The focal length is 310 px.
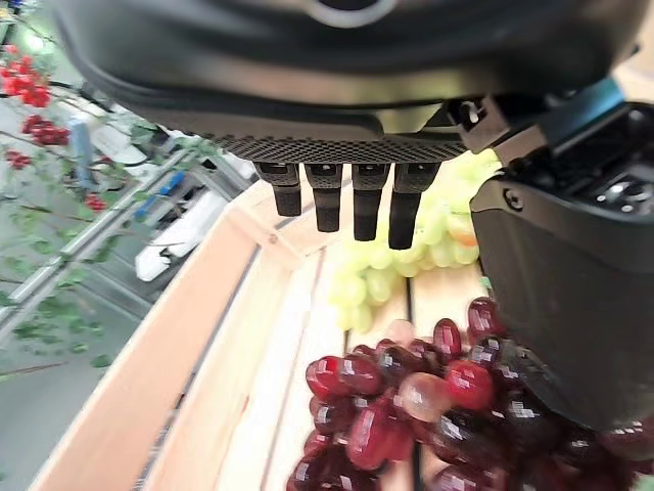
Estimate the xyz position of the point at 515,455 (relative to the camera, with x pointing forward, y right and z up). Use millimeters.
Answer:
(130, 71, -82)

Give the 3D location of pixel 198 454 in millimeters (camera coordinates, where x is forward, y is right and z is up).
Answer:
(256, -121, -163)

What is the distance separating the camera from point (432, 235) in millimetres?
244

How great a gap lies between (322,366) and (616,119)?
187 millimetres

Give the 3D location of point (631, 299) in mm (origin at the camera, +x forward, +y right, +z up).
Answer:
(57, 52, -8)

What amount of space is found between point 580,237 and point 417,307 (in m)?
0.201

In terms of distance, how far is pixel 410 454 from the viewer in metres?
0.177

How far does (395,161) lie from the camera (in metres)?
0.087

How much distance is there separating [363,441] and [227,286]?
23.6cm

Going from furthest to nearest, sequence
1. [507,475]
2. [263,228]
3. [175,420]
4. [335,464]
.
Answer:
1. [263,228]
2. [175,420]
3. [335,464]
4. [507,475]

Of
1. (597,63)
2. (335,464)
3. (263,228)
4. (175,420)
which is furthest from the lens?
(263,228)

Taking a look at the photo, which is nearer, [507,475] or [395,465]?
[507,475]

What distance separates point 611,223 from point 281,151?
2.81 inches

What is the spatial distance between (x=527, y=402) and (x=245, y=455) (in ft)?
0.771

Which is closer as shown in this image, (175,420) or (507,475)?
(507,475)

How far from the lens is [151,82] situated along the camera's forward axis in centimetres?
5.2

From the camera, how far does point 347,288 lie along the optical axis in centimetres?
27.8

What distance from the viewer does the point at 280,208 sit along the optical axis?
0.477 feet

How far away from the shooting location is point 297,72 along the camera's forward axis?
0.048 meters

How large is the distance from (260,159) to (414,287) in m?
0.201

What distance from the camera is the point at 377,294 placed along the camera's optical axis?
266 millimetres

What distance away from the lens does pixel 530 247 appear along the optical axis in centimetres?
6.4

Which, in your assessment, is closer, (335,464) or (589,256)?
(589,256)
